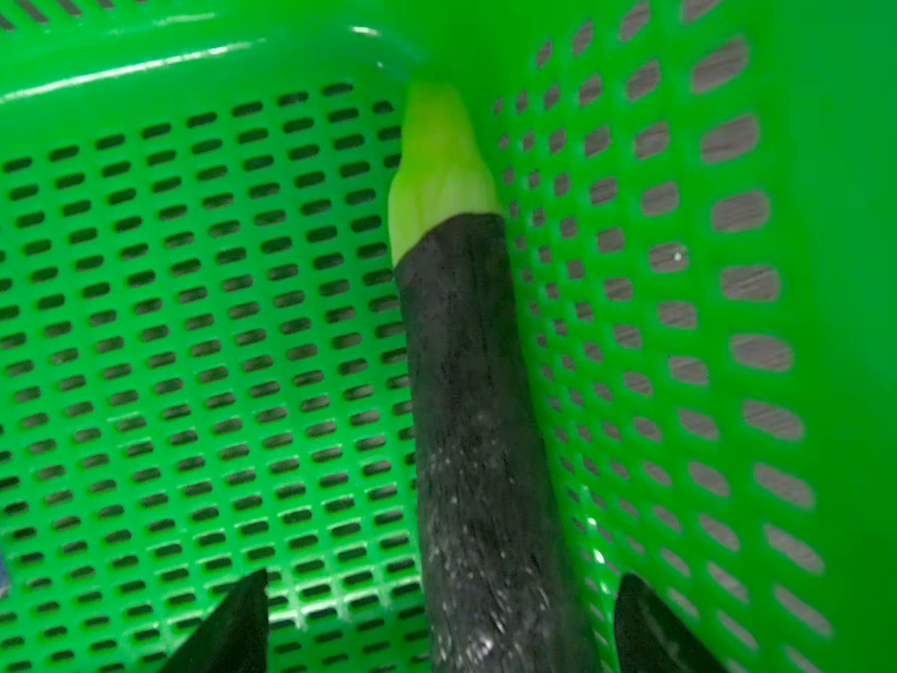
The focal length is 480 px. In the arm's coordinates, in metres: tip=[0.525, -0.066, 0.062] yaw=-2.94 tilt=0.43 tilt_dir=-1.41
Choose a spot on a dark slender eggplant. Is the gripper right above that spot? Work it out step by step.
Dark slender eggplant: at (479, 446)
Spot straight below the gripper: (451, 577)
Gap right in the picture ~ 0.005 m
Gap up in the picture ~ 0.025 m
Picture right, in the arm's axes = (cos(yaw), sin(yaw)) = (cos(-2.94), sin(-2.94)) = (-0.980, -0.200)
Picture up, in the arm's axes = (-sin(yaw), cos(yaw)) = (0.200, -0.980)
Move = gap right * picture right + gap up * picture up = 0.005 * (-0.980, -0.200) + 0.025 * (0.200, -0.980) = (0.000, -0.026) m
New position = tip + move = (0.525, -0.066) + (0.000, -0.026) = (0.525, -0.092) m
Length of the move = sqrt(0.000**2 + (-0.026)**2) = 0.026 m
Lined up (within 0.02 m)? 0.026 >= 0.02, so no
